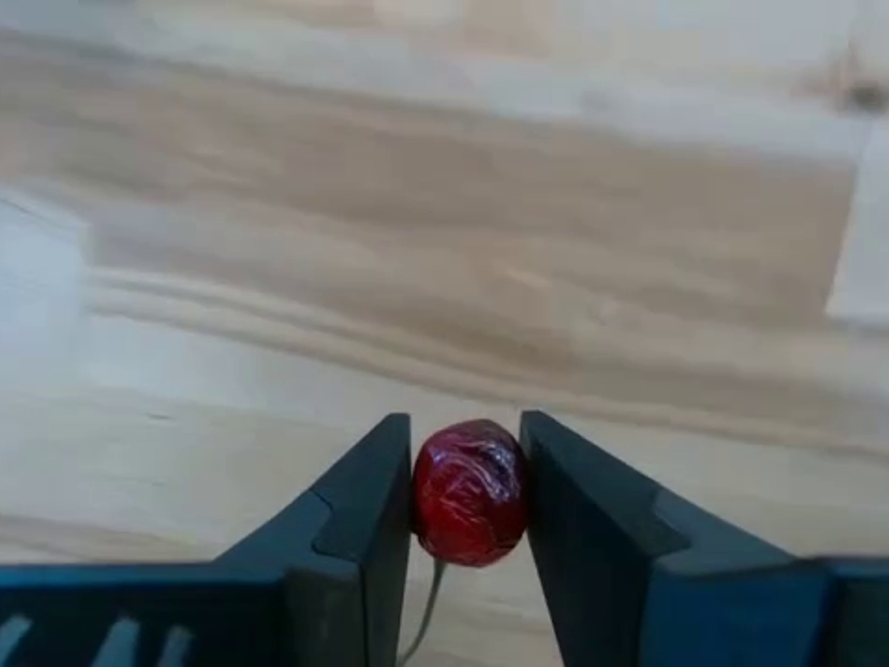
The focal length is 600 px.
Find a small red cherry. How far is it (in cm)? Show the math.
Pixel: (471, 491)
Edge pixels: (418, 540), (512, 548)
Size in pixels = √((512 − 418)² + (548 − 540)²) = 94 px
Actual size ≈ 1.4 cm
Depth = focal length × actual size ÷ size in pixels = 600 × 1.4 ÷ 94 = 8.9 cm
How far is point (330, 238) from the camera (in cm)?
14.0
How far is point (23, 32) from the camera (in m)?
0.14
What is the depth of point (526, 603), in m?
0.14
